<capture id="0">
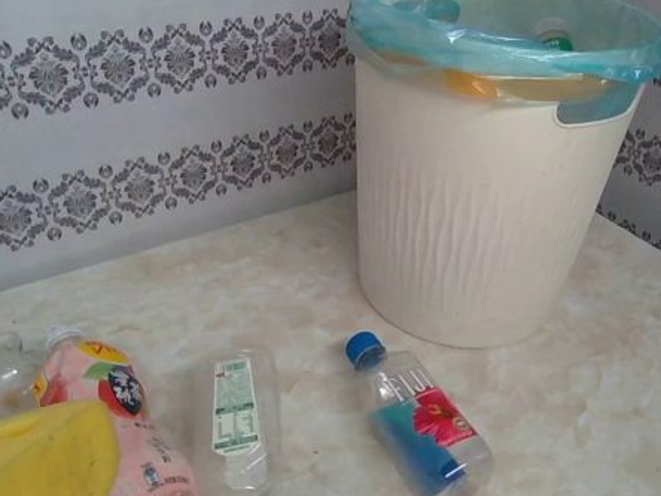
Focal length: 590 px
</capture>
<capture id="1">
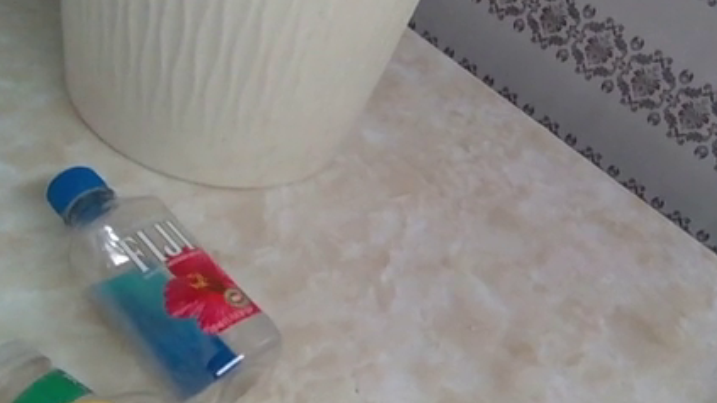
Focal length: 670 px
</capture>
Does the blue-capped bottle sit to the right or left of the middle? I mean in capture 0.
right

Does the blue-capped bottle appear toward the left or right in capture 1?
left

